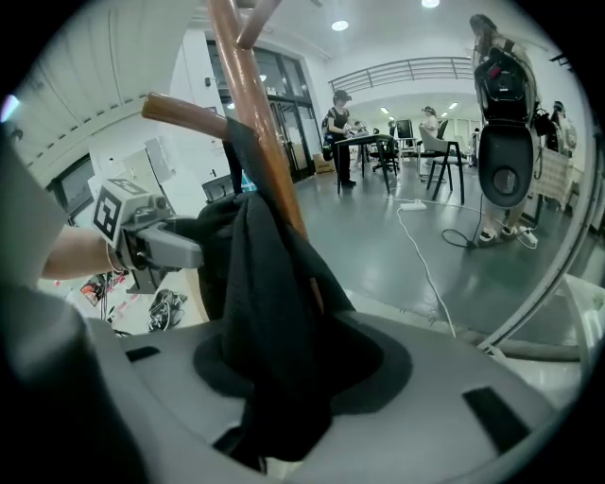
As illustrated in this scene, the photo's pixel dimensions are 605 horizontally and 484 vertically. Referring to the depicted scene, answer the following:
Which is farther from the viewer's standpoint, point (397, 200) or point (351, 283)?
point (397, 200)

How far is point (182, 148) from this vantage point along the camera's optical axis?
5.294 ft

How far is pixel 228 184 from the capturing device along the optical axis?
234.2 centimetres

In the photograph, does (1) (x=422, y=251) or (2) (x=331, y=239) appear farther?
(2) (x=331, y=239)

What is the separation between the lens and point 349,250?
933 millimetres

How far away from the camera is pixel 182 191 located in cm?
157.8

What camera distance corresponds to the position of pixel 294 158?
3787mm

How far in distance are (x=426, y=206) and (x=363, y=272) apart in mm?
1079

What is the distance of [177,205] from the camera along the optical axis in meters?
1.562

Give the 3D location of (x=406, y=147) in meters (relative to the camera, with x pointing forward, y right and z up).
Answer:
(2.946, 2.846, 2.493)

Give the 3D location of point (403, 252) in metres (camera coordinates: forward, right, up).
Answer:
(0.761, 0.617, -0.081)

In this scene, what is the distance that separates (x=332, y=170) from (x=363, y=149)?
179.1 centimetres

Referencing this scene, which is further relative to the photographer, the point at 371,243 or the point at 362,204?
the point at 362,204

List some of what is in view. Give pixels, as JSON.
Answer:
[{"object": "bag", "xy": [265, 274]}]

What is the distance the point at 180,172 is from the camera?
1.598 metres

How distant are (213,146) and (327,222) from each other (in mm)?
2468

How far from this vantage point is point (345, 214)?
142.9cm

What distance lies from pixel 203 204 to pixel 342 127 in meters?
2.347
